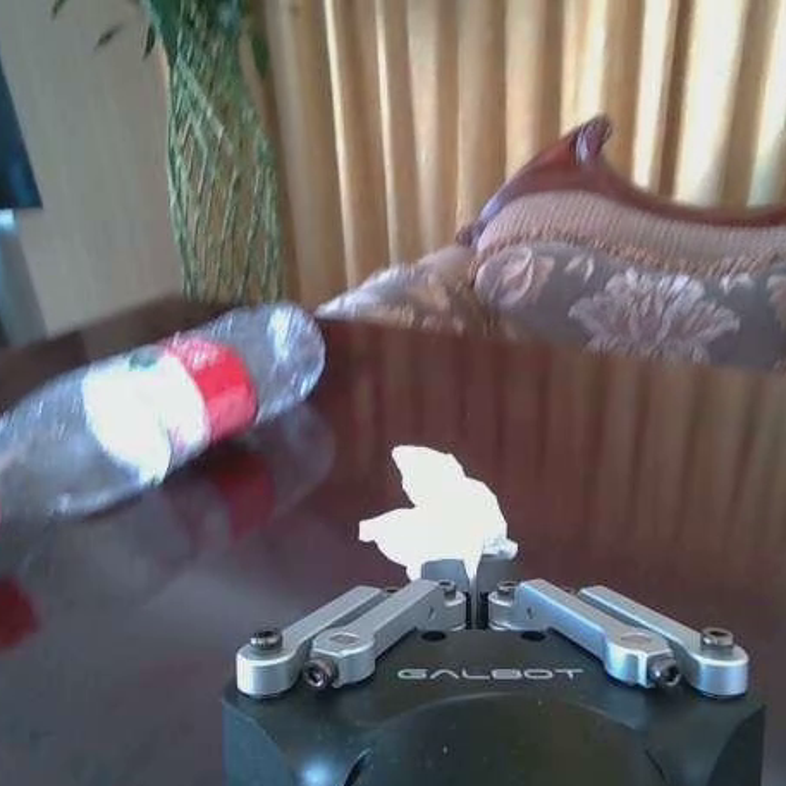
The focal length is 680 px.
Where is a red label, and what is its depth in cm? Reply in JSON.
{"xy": [219, 374], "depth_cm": 33.4}
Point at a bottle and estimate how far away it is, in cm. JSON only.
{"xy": [100, 434], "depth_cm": 29.6}
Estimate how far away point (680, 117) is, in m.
1.903
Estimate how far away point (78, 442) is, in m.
0.289
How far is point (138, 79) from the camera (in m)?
2.489
